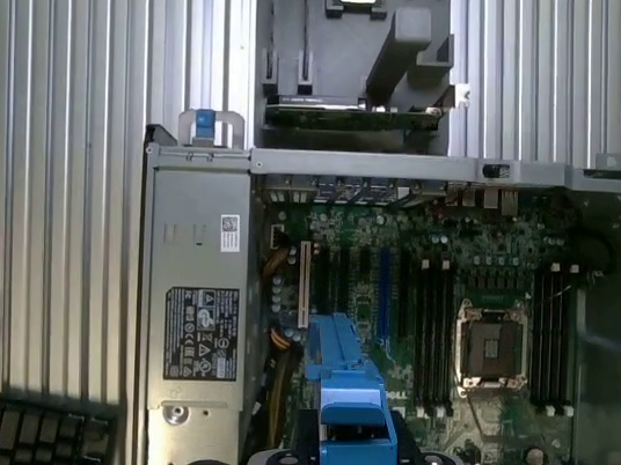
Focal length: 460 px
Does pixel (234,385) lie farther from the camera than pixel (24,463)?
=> No
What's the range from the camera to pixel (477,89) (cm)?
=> Approximately 49.4 cm
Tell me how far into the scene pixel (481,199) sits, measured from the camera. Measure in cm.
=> Approximately 45.9 cm
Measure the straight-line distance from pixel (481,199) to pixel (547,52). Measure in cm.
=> Approximately 19.0 cm
